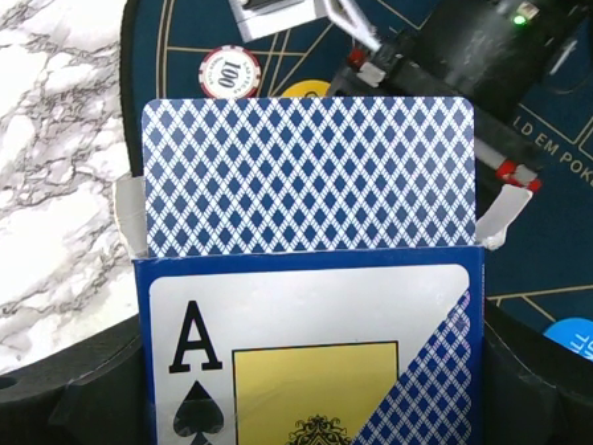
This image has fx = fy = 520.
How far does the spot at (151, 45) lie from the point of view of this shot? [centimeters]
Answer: 35.6 cm
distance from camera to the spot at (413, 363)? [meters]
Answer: 0.096 m
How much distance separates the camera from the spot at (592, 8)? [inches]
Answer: 8.0 in
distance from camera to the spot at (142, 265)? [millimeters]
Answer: 96 mm
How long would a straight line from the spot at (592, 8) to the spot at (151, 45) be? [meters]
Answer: 0.269 m
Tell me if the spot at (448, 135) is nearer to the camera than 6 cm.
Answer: no
